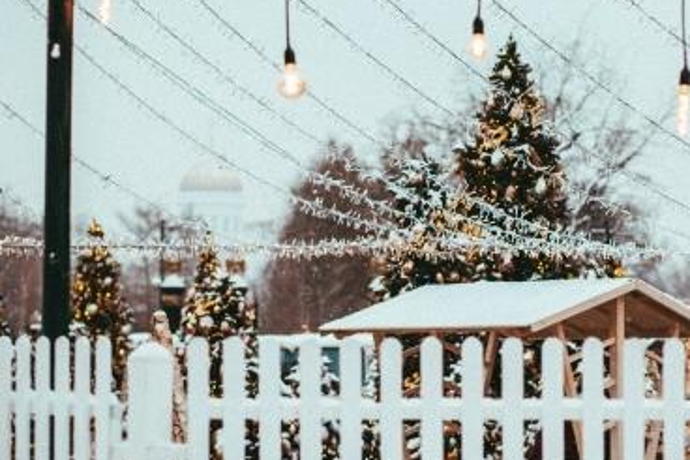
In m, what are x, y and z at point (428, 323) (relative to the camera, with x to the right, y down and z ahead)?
(0.65, 0.73, 11.32)

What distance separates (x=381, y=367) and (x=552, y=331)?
4.56 metres

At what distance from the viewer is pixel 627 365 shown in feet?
23.1

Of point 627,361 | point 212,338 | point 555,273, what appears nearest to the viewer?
point 627,361

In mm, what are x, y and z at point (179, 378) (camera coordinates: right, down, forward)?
(-2414, 2164, 21638)

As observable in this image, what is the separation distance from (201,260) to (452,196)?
13.8 meters

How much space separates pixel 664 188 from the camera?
108ft

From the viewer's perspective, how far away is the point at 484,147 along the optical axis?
2281 cm

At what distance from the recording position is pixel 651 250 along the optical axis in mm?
13690

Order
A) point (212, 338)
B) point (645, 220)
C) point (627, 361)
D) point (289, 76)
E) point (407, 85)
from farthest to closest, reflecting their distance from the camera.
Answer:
1. point (645, 220)
2. point (212, 338)
3. point (407, 85)
4. point (289, 76)
5. point (627, 361)

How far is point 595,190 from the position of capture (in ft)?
123

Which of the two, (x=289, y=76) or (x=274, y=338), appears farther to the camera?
(x=289, y=76)

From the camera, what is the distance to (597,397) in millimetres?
6979

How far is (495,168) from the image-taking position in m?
22.8

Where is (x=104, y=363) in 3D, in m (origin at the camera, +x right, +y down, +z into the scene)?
(-1.26, 0.70, 7.83)

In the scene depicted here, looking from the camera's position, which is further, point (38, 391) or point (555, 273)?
point (555, 273)

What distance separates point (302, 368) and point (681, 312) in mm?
5380

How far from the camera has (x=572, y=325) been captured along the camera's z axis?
1244cm

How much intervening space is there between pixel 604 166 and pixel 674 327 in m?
24.0

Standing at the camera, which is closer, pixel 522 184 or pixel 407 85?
pixel 407 85

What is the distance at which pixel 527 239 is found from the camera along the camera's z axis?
19.2 metres

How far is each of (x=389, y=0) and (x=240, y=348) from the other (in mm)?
4710

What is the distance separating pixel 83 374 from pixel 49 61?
2.15 m
